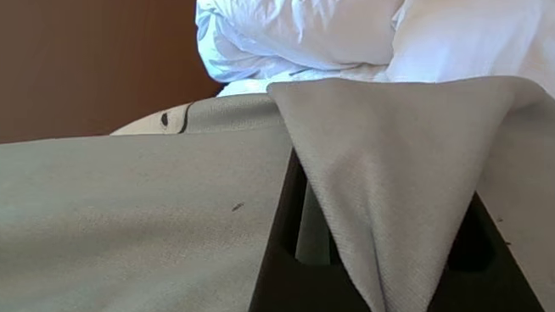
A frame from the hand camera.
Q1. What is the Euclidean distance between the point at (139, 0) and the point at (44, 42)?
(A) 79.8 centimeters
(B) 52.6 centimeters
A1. (B) 52.6 centimeters

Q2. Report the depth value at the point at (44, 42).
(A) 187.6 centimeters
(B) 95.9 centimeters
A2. (A) 187.6 centimeters

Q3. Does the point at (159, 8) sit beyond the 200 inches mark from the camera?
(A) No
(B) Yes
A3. (A) No

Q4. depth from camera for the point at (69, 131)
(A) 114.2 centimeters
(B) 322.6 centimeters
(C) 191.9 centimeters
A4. (C) 191.9 centimeters

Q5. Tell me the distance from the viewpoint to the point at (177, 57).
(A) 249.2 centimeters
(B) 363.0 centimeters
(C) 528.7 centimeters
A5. (A) 249.2 centimeters

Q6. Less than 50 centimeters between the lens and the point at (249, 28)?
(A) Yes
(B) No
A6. (B) No

